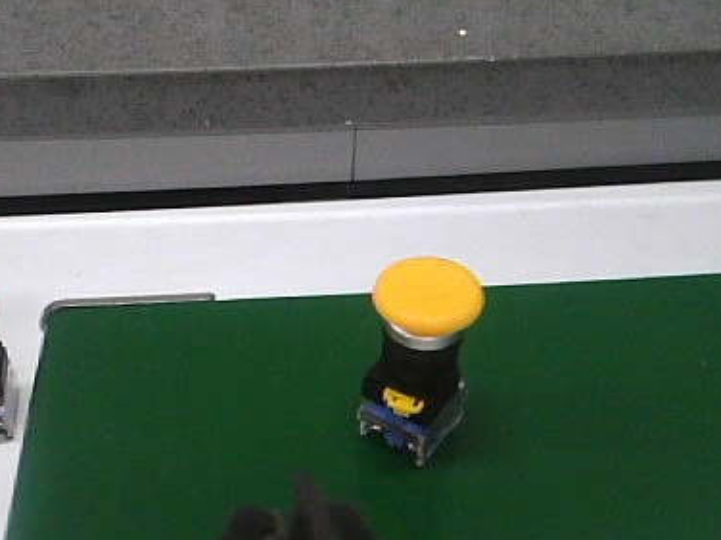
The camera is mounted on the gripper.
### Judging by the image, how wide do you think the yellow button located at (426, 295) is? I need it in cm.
3.8 cm

